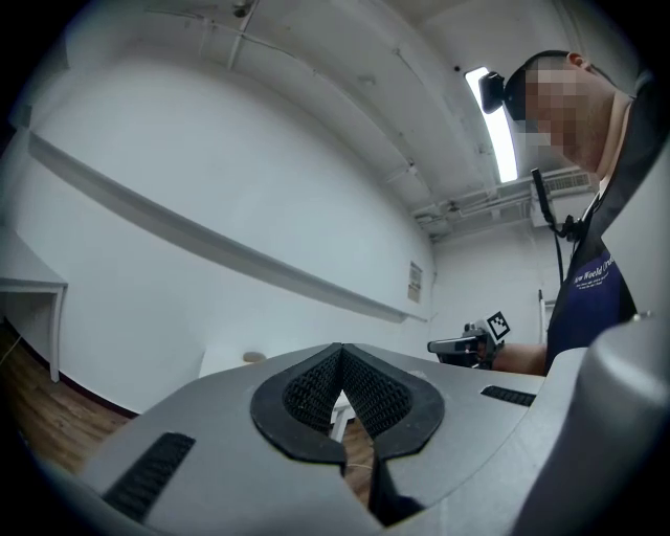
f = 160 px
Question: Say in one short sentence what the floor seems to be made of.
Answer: The floor seems to be made of wood or wood-look planks.

Question: Estimate depth: the spot at (253,357). (in meters)
Answer: 0.96 m

Question: Does the camera see pixel (268,243) from a shorter distance than pixel (469,180)? Answer yes or no.
Answer: Yes

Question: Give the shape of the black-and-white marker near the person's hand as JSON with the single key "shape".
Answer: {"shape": "square"}

Question: i need the depth for pixel (338,313)
(in meters)
Answer: 1.60 m

Question: Out of pixel (274,315) and pixel (424,333), which is closer in?
Answer: Pixel (274,315)

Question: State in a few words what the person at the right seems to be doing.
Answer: Operating a hand-held gripper device

